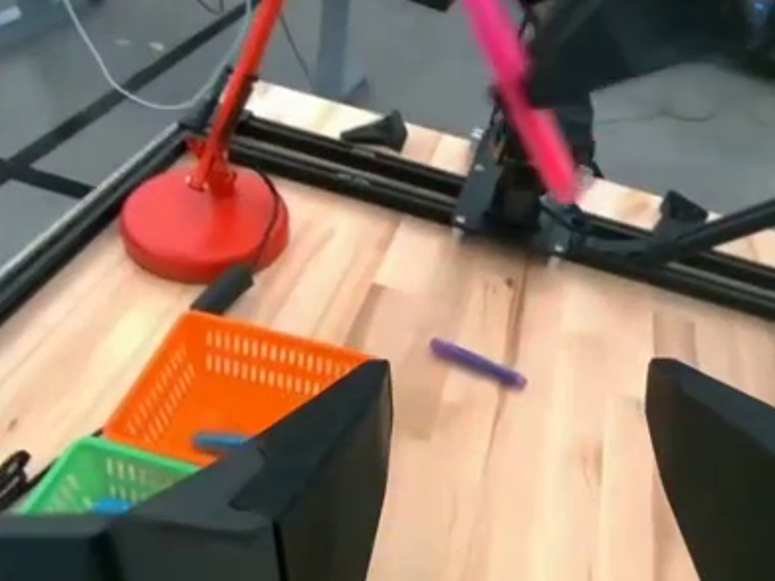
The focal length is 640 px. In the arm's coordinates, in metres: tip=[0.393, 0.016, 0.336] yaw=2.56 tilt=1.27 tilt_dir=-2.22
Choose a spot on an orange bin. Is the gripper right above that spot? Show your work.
Orange bin: at (230, 375)
Going straight down, the gripper lands: below the picture
Gap right in the picture ≈ -0.130 m
Gap up in the picture ≈ 0.270 m
Picture right, in the arm's axes = (cos(yaw), sin(yaw)) = (cos(2.56), sin(2.56)) = (-0.836, 0.549)
Picture up, in the arm's axes = (-sin(yaw), cos(yaw)) = (-0.549, -0.836)
Move = gap right × picture right + gap up × picture up = -0.130 × (-0.836, 0.549) + 0.270 × (-0.549, -0.836) = (-0.040, -0.297) m
New position = tip + move = (0.393, 0.016) + (-0.040, -0.297) = (0.353, -0.281) m
Distance to move = √((-0.040)² + (-0.297)²) = 0.300 m
Lined up (within 0.02 m)? 0.300 ≥ 0.02, so no
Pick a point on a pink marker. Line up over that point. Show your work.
Pink marker: at (534, 123)
Going straight down, the gripper lands: below the picture
Gap right in the picture ≈ 0.013 m
Gap up in the picture ≈ 0.128 m
Picture right, in the arm's axes = (cos(yaw), sin(yaw)) = (cos(2.56), sin(2.56)) = (-0.836, 0.549)
Picture up, in the arm's axes = (-sin(yaw), cos(yaw)) = (-0.549, -0.836)
Move = gap right × picture right + gap up × picture up = 0.013 × (-0.836, 0.549) + 0.128 × (-0.549, -0.836) = (-0.081, -0.100) m
New position = tip + move = (0.393, 0.016) + (-0.081, -0.100) = (0.312, -0.084) m
Distance to move = √((-0.081)² + (-0.100)²) = 0.129 m
Lined up before the move (within 0.02 m)? 0.129 ≥ 0.02, so no
